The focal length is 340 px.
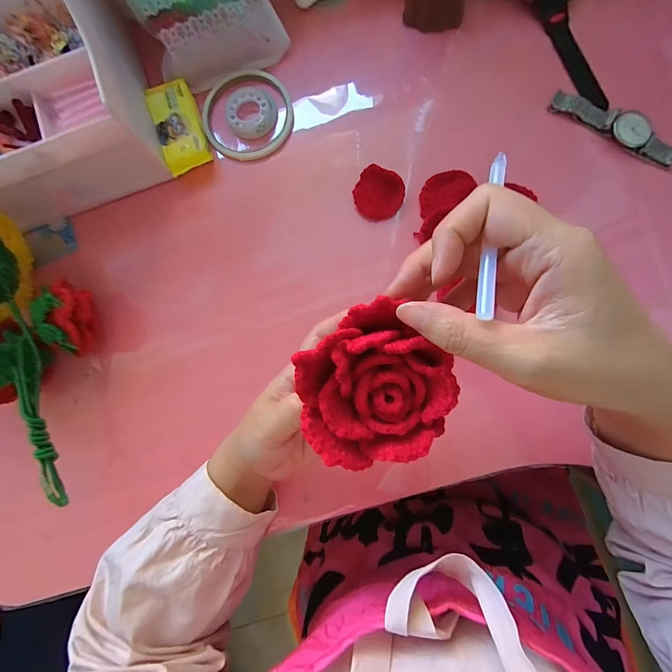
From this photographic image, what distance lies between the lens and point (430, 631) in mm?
199

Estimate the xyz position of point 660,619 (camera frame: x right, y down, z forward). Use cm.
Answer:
(21.4, 18.7, 22.6)

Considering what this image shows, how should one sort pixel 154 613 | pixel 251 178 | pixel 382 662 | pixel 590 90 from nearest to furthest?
pixel 382 662, pixel 154 613, pixel 590 90, pixel 251 178

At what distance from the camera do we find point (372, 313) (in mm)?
177

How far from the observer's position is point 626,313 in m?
0.138

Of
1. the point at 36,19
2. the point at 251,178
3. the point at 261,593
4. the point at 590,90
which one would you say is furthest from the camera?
the point at 261,593

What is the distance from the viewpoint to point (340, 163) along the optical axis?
0.840 meters

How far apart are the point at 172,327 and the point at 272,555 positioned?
82.2 centimetres

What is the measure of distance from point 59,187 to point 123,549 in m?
0.309

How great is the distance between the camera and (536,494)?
18.12 inches

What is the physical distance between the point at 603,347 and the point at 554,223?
2.13 inches

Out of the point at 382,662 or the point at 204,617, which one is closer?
the point at 382,662

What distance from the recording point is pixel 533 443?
35.4 cm

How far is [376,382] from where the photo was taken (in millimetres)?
181

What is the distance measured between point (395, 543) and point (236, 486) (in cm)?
22.9

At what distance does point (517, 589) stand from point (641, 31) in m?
0.650

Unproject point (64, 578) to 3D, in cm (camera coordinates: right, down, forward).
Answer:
(-28.2, 25.3, 35.6)

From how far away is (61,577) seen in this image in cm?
35.6

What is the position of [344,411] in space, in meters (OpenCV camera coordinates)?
(0.005, 0.041, 0.186)

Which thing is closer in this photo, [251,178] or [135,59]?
[135,59]

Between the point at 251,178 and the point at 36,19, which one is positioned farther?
the point at 251,178

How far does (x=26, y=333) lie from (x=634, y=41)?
2.461ft

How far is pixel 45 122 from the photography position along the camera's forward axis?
274mm
